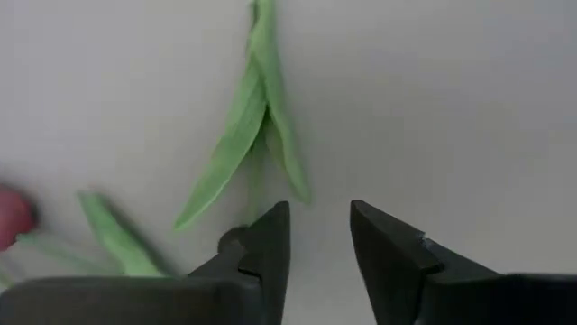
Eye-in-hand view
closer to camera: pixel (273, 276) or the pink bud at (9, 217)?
Out of pixel (273, 276) and the pink bud at (9, 217), closest to the camera is pixel (273, 276).
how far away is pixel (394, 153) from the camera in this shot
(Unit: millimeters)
The picture puts pixel (394, 153) at a depth of 148 mm.
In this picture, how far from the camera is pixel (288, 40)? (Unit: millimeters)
From where the picture was taken, pixel (288, 40) is about 133 mm away.
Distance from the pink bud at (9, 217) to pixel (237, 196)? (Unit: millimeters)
A string stretched from pixel (237, 196) to the pink bud at (9, 217) would measure 126 mm.
